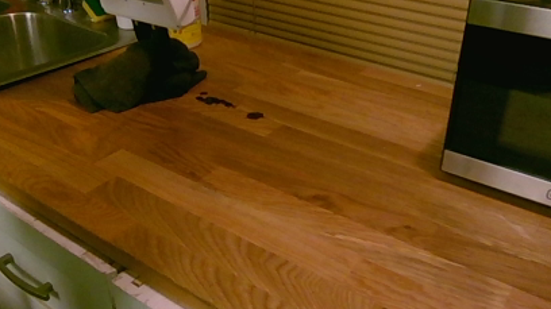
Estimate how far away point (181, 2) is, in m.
0.81
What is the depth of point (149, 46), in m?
0.92
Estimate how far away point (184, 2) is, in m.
0.81
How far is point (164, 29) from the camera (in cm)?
88.2
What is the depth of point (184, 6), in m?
0.81
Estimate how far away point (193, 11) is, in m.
0.83
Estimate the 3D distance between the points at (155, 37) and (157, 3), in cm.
7.3
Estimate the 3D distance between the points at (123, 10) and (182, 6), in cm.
13.8
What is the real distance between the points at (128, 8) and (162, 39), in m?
0.07
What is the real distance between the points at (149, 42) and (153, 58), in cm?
3.0
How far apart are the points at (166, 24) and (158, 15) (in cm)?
2.0
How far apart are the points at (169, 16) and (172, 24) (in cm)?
1.3
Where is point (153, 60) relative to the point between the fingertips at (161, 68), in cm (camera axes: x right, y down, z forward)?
-1.2, -1.3, -1.0
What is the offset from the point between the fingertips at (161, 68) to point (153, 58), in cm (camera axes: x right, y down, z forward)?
-1.2, -1.5, -1.1
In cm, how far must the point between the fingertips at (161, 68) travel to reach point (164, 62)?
2.7
